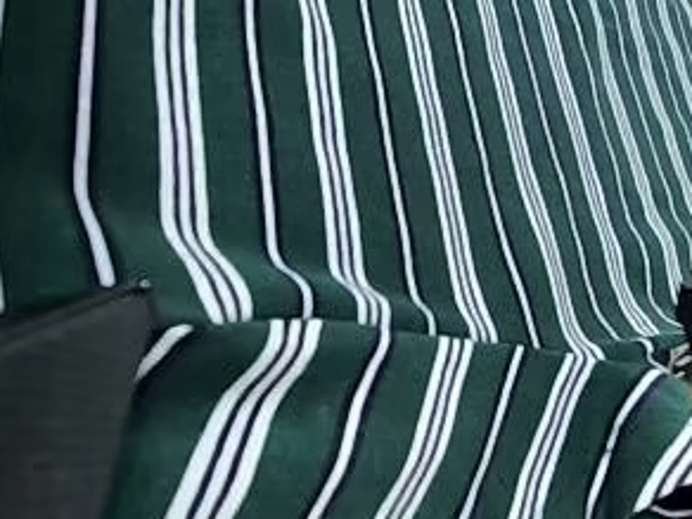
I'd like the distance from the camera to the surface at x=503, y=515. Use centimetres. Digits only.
16.1
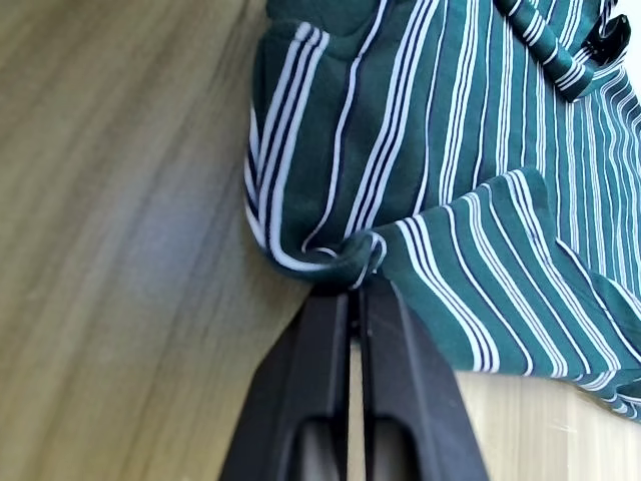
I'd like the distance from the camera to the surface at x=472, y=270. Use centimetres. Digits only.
13.8
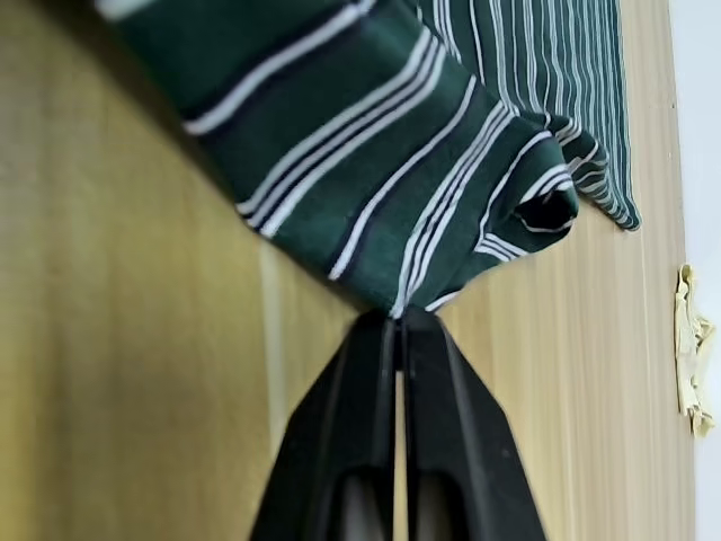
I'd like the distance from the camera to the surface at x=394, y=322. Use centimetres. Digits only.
9.2
